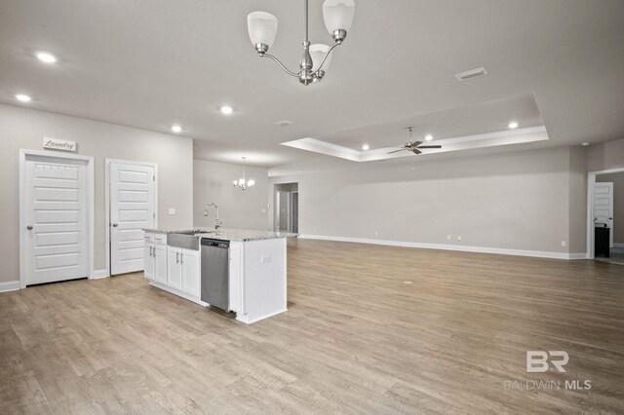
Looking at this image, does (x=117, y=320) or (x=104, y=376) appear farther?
(x=117, y=320)

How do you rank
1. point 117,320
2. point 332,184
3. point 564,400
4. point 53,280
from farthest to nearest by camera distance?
point 332,184
point 53,280
point 117,320
point 564,400

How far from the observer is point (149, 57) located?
3.12 m

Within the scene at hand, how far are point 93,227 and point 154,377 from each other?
405 centimetres

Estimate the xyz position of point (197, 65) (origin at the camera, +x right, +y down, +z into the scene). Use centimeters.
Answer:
(-123, -152, 330)

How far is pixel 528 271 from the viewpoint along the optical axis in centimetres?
593

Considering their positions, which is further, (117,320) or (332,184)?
(332,184)

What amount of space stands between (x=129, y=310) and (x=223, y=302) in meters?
1.20

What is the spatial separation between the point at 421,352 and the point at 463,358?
12.6 inches

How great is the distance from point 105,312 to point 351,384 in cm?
303

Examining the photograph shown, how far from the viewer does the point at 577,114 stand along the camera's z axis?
4797 millimetres

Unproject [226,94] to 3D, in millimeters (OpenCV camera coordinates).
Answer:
(-1143, -1522, 4125)

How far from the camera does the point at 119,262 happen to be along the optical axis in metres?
5.52

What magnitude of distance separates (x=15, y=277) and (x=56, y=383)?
3567 mm

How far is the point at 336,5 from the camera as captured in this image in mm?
1695

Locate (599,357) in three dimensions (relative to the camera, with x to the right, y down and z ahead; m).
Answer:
(2.34, 1.22, 2.51)

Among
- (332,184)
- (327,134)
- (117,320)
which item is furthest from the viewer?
(332,184)

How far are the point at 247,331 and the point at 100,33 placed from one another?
3.00m

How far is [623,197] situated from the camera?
30.2ft

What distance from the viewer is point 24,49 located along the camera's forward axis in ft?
9.70

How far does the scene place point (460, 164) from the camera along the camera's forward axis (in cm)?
893

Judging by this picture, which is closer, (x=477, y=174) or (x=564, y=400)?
(x=564, y=400)

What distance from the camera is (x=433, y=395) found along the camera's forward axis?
6.55 feet
